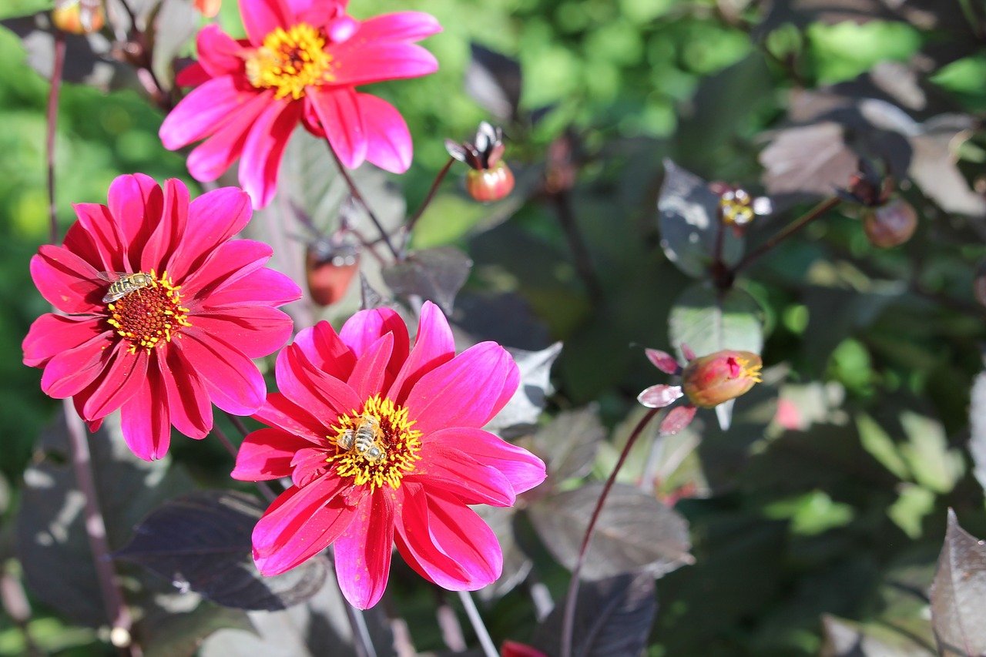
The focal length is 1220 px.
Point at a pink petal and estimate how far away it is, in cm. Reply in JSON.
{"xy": [494, 455], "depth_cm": 34.1}
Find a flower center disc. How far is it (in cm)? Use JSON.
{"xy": [376, 444], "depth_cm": 34.0}
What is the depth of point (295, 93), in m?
0.39
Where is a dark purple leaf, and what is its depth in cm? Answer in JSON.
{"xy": [216, 551], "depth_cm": 38.8}
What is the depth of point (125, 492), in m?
0.48
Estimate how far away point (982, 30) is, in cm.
55.7
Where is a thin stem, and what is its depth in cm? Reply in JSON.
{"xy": [52, 132], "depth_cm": 43.6}
